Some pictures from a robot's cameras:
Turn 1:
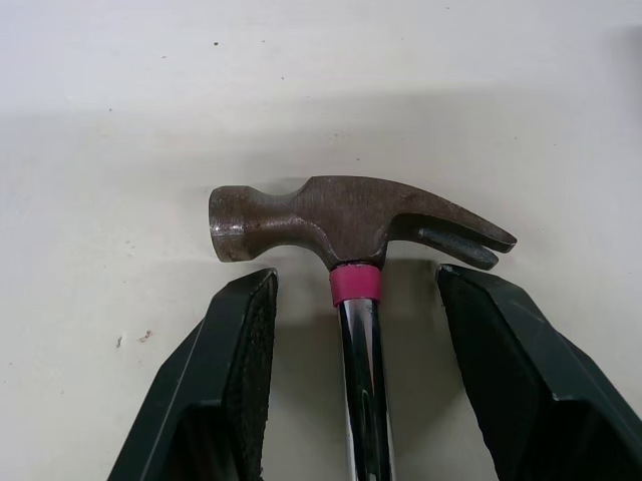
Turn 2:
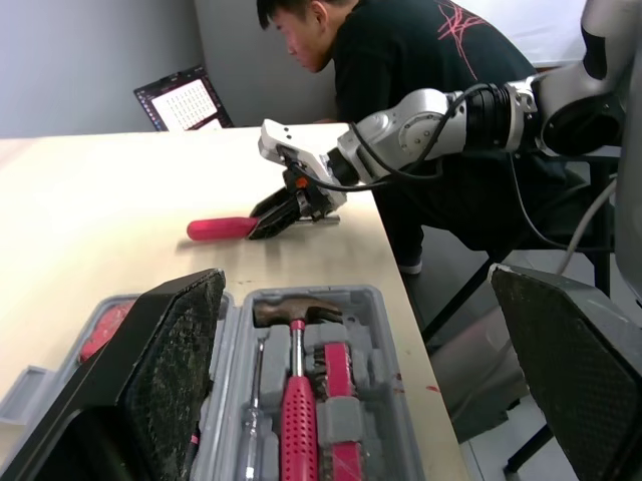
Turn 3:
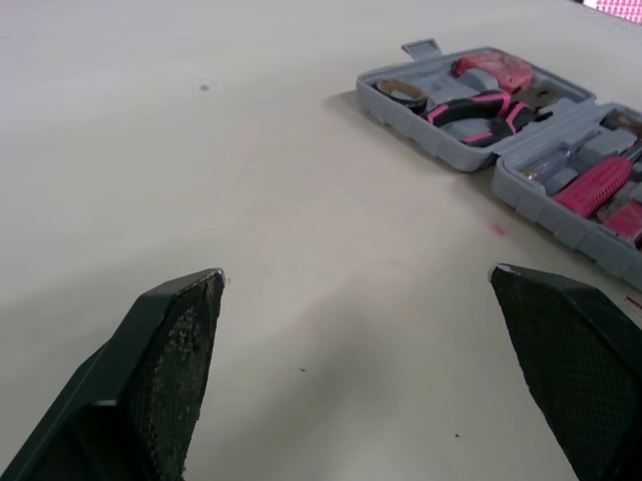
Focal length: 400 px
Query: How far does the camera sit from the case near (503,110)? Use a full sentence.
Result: The z-distance from the camera to the case near (503,110) is 30.4 centimeters.
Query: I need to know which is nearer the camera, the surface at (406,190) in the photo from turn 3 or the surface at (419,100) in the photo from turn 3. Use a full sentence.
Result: For the surface at (406,190) in the photo from turn 3 versus the surface at (419,100) in the photo from turn 3, closer to the camera is the surface at (406,190) in the photo from turn 3.
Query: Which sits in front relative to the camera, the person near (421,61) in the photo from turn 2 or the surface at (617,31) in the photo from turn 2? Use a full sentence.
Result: Looking at the person near (421,61) in the photo from turn 2 and the surface at (617,31) in the photo from turn 2, the camera sits closer to the surface at (617,31) in the photo from turn 2.
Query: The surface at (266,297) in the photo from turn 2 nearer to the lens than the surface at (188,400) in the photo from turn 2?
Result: no
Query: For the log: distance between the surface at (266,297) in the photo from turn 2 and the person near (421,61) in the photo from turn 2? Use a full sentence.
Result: A string stretched from the surface at (266,297) in the photo from turn 2 to the person near (421,61) in the photo from turn 2 would measure 62.8 centimeters.
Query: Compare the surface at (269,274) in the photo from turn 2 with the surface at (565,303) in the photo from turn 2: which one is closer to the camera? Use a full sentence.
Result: When the surface at (269,274) in the photo from turn 2 and the surface at (565,303) in the photo from turn 2 are compared by distance to the camera, the closer is the surface at (565,303) in the photo from turn 2.
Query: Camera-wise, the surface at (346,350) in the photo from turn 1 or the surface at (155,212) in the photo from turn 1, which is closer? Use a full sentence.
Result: Looking at the surface at (346,350) in the photo from turn 1 and the surface at (155,212) in the photo from turn 1, what sits nearer the lens is the surface at (346,350) in the photo from turn 1.
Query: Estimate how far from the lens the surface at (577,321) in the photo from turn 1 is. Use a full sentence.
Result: The distance between the lens and the surface at (577,321) in the photo from turn 1 is 10.1 centimeters.
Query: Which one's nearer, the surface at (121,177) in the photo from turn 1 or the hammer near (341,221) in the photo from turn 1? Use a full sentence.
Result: Between the surface at (121,177) in the photo from turn 1 and the hammer near (341,221) in the photo from turn 1, the one closer to the camera is the hammer near (341,221) in the photo from turn 1.
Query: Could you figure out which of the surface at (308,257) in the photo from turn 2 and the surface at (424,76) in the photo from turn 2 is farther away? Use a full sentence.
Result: Of the surface at (308,257) in the photo from turn 2 and the surface at (424,76) in the photo from turn 2, the more distant from the viewpoint is the surface at (424,76) in the photo from turn 2.
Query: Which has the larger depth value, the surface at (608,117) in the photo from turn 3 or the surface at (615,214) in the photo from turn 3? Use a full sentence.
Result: Between the surface at (608,117) in the photo from turn 3 and the surface at (615,214) in the photo from turn 3, the more distant from the lens is the surface at (608,117) in the photo from turn 3.
